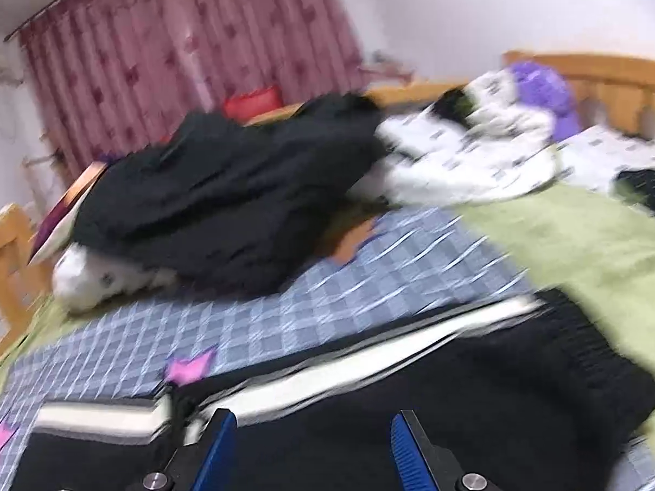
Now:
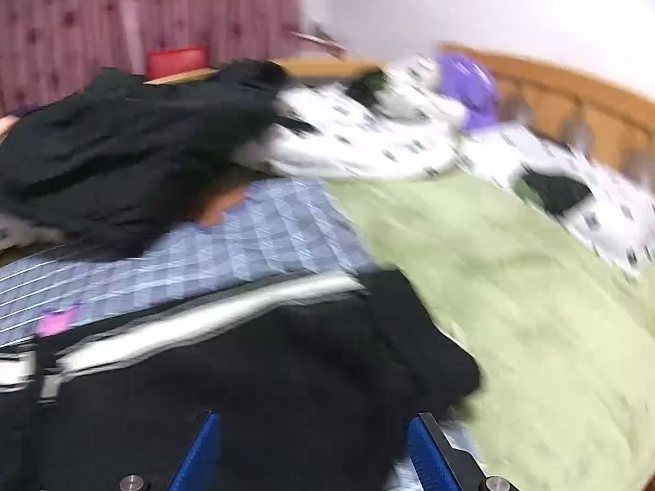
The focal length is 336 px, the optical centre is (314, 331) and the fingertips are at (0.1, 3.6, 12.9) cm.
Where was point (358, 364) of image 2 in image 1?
[554, 393]
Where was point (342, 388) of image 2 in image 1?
[541, 419]
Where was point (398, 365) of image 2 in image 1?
[595, 390]
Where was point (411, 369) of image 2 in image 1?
[606, 391]
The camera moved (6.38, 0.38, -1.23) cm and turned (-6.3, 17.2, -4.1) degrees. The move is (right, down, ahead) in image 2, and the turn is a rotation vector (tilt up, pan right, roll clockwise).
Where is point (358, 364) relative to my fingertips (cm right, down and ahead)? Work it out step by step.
In image 1: (554, 393)
Lens distortion: too large to triangulate
Estimated depth ≈ 22.9 cm
Right of the camera = (x - centre x) × depth / focal length = (358 - 314) × 22.9 / 336 = 3.0 cm
Down from the camera = (y - centre y) × depth / focal length = (364 - 331) × 22.9 / 336 = 2.2 cm
Offset = (right, down, depth) - fingertips = (3.0, 2.2, 22.9) - (0.1, 3.6, 12.9) = (2.9, -1.4, 10.0) cm
Between the fingers? no
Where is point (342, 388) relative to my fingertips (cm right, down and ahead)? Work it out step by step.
In image 1: (541, 419)
Lens distortion: too large to triangulate
Estimated depth ≈ 22.6 cm
Right of the camera = (x - centre x) × depth / focal length = (342 - 314) × 22.6 / 336 = 1.9 cm
Down from the camera = (y - centre y) × depth / focal length = (388 - 331) × 22.6 / 336 = 3.8 cm
Offset = (right, down, depth) - fingertips = (1.9, 3.8, 22.6) - (0.1, 3.6, 12.9) = (1.8, 0.2, 9.7) cm
Between the fingers? no
